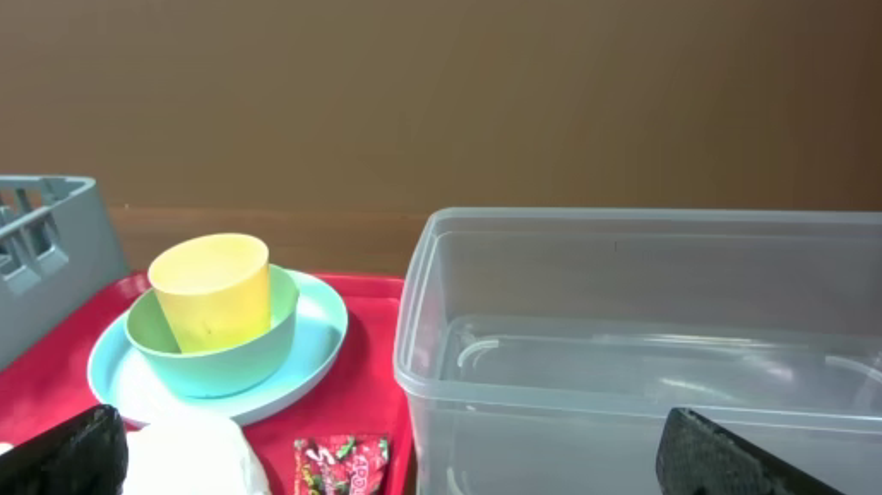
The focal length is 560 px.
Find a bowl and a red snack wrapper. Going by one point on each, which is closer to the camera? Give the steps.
Bowl: pixel (201, 374), depth ≈ 34.0 cm
Red snack wrapper: pixel (341, 461), depth ≈ 30.8 cm
Compare the depths: 30.8 < 34.0
Closer to the camera: red snack wrapper
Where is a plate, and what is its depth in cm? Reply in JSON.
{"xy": [125, 386], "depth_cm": 38.1}
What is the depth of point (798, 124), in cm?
52.4
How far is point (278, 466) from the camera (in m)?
0.316
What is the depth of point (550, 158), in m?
0.585
